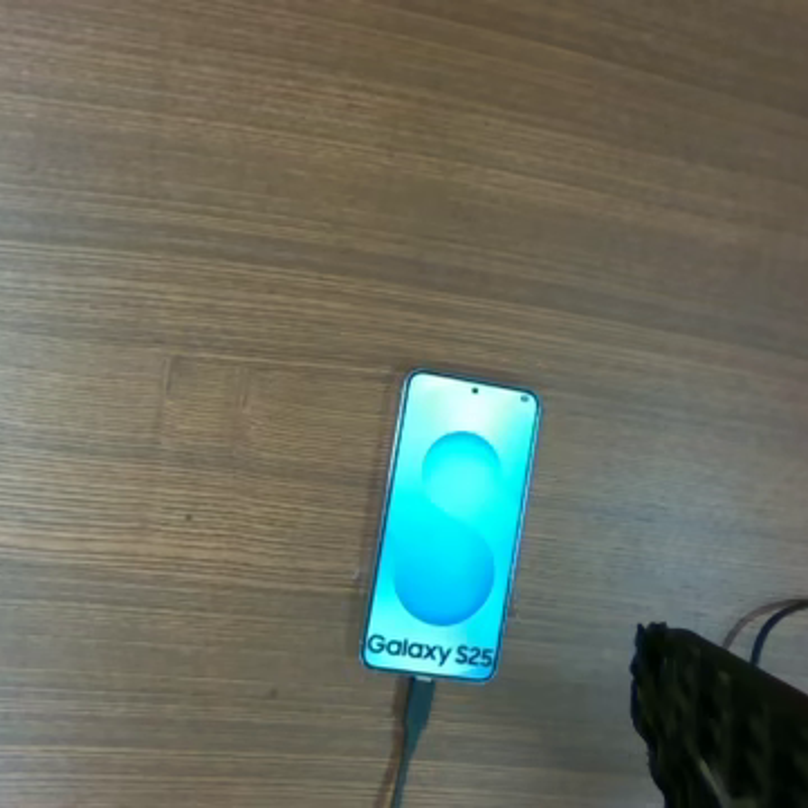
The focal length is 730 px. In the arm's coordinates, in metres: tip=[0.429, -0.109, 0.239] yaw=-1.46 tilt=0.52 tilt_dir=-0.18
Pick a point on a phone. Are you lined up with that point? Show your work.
Phone: at (467, 429)
Where the gripper would land: (217, 496)
Error right in the image ≈ 0.120 m
Error up in the image ≈ 0.032 m
Image right, in the arm's axes = (cos(yaw), sin(yaw)) = (cos(-1.46), sin(-1.46)) = (0.111, -0.994)
Image up, in the arm's axes = (-sin(yaw), cos(yaw)) = (0.994, 0.111)
Move = error right × image right + error up × image up = 0.120 × (0.111, -0.994) + 0.032 × (0.994, 0.111) = (0.045, -0.116) m
Goal = tip + move = (0.429, -0.109) + (0.045, -0.116) = (0.474, -0.225) m
Distance to move = √(0.045² + (-0.116)²) = 0.124 m
Lined up (within 0.02 m)? 0.124 ≥ 0.02, so no
